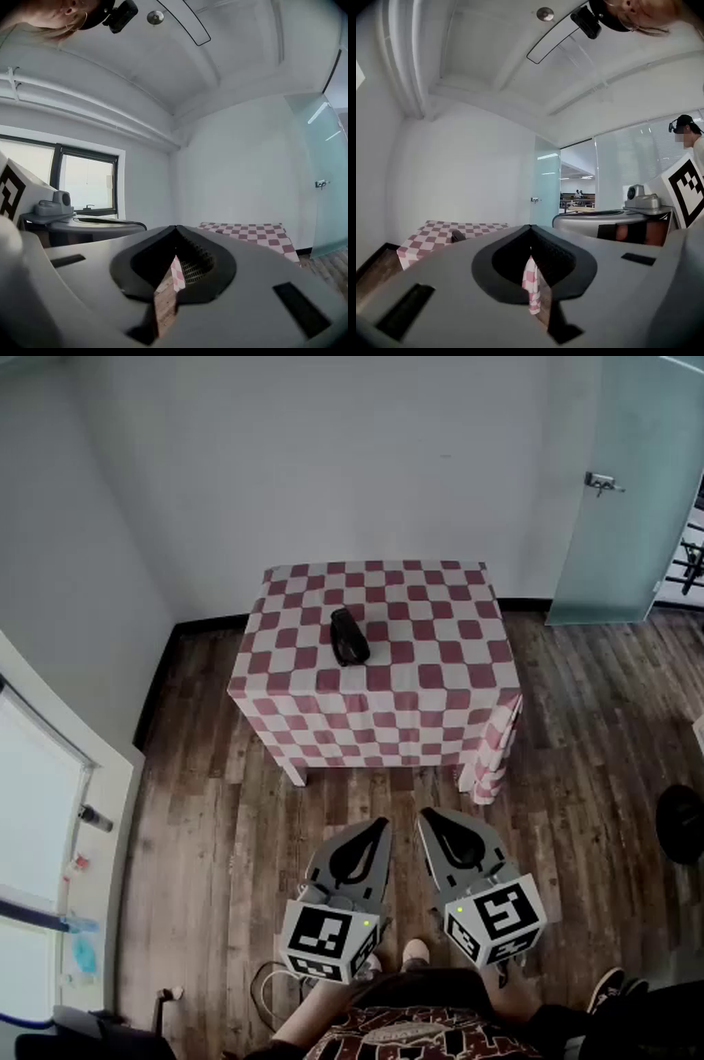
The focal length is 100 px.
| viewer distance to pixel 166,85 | 1.76 m. |
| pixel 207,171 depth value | 1.54 m. |
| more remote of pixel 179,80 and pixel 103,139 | Pixel 179,80. |
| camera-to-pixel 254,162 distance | 1.13 m. |
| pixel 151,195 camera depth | 1.64 m. |
